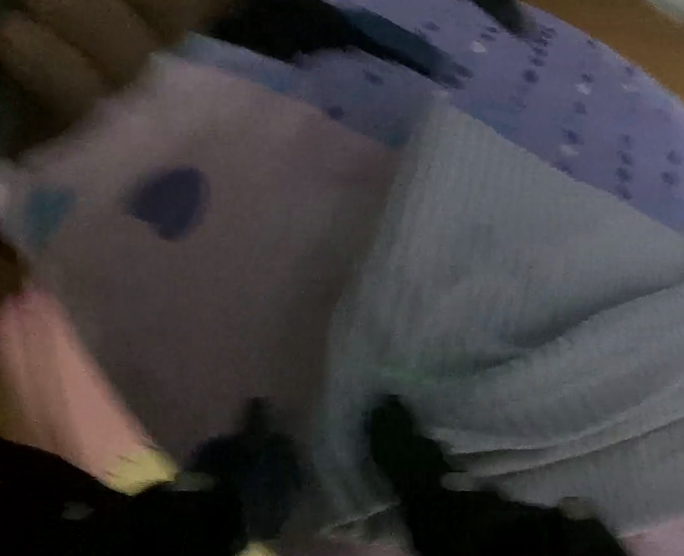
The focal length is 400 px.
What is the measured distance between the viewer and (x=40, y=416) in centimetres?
92.4

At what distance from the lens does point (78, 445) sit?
0.89 m

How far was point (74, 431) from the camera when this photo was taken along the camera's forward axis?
90.8 cm

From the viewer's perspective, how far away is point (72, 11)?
5.3 centimetres

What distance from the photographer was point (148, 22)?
7.7 cm

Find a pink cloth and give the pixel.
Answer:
(42, 363)

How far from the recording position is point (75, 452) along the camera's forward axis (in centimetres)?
88.0

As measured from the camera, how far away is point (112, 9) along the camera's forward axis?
0.198ft

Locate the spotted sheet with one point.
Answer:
(569,93)
